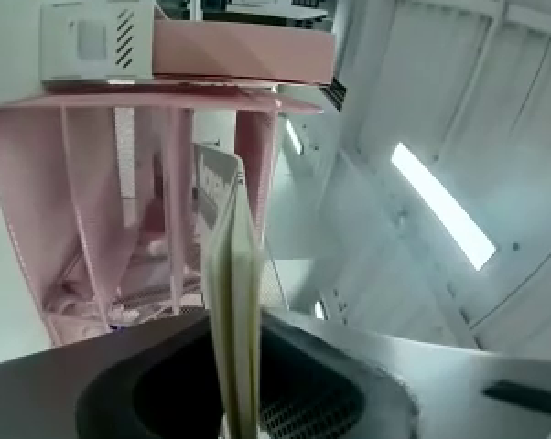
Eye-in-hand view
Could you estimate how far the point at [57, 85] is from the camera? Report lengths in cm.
roughly 22.9 cm

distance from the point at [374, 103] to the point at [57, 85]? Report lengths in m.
roughly 3.502 m

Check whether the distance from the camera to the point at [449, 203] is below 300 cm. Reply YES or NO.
YES

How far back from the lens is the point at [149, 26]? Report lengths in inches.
roughly 8.5 in

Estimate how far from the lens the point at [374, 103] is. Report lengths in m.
roughly 3.147 m

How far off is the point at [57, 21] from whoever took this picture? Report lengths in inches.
roughly 7.3 in

